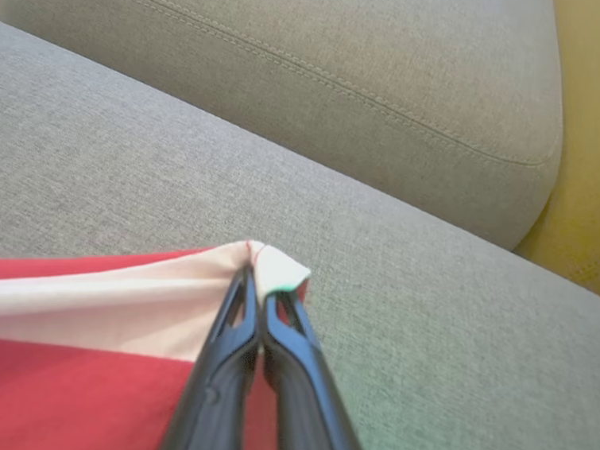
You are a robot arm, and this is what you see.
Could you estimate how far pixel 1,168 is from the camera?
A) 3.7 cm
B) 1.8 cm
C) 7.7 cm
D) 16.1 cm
D
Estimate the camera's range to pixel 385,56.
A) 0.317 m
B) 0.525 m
A
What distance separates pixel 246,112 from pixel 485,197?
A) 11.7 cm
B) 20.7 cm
B
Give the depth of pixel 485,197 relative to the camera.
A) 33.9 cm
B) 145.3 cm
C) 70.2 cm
A
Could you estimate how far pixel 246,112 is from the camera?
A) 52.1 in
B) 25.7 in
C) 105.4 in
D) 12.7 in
D
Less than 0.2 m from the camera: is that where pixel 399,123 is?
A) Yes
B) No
B
